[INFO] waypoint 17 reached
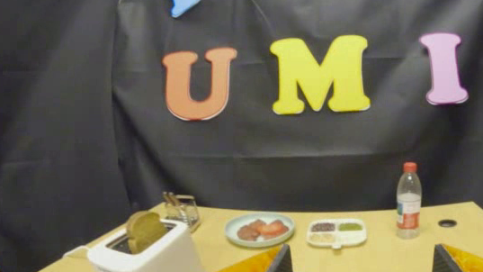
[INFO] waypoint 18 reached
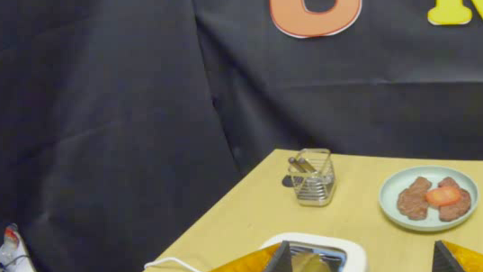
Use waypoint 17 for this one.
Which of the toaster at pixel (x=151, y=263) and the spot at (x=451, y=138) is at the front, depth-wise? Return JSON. {"answer": "toaster at pixel (x=151, y=263)"}
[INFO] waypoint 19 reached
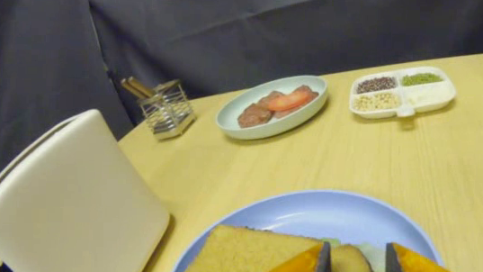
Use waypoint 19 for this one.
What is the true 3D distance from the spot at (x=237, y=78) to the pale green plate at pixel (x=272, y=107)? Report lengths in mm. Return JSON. {"answer_mm": 380}
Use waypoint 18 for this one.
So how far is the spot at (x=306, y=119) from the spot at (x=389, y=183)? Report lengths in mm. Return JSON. {"answer_mm": 395}
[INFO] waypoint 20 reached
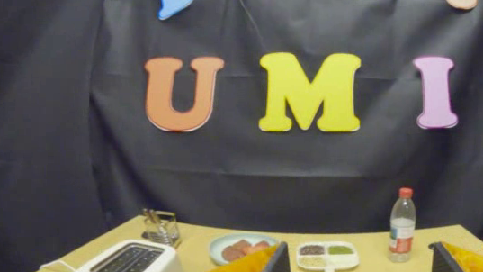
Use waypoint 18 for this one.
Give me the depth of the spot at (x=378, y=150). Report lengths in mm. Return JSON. {"answer_mm": 791}
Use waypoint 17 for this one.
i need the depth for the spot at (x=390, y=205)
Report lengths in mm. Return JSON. {"answer_mm": 957}
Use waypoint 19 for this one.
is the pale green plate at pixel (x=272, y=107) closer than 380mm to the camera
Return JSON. {"answer": false}
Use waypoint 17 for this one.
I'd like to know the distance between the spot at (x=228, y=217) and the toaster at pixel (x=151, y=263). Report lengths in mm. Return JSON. {"answer_mm": 586}
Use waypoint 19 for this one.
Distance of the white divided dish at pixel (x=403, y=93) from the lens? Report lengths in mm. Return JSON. {"answer_mm": 376}
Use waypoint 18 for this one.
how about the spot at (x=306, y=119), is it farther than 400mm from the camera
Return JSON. {"answer": true}
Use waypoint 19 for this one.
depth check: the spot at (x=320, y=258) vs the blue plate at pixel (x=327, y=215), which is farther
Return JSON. {"answer": "blue plate at pixel (x=327, y=215)"}
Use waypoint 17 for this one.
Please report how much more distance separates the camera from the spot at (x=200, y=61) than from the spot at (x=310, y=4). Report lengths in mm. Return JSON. {"answer_mm": 175}
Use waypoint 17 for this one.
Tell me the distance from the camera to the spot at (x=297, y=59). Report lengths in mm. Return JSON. {"answer_mm": 1050}
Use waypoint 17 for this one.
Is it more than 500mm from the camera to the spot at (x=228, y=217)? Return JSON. {"answer": true}
